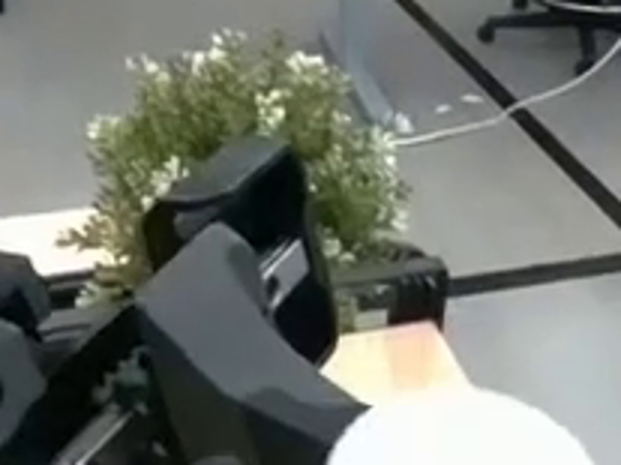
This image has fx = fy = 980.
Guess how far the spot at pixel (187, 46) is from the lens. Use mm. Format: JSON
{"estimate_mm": 3230}

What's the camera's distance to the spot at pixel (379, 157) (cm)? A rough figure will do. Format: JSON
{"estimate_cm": 51}

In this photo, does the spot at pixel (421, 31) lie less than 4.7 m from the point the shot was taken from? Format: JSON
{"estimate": true}

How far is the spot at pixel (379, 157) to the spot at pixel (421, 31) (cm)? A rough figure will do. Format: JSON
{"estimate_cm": 297}

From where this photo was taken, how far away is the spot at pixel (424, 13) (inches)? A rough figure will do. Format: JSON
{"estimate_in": 138}

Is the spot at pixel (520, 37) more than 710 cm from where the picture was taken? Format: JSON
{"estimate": false}

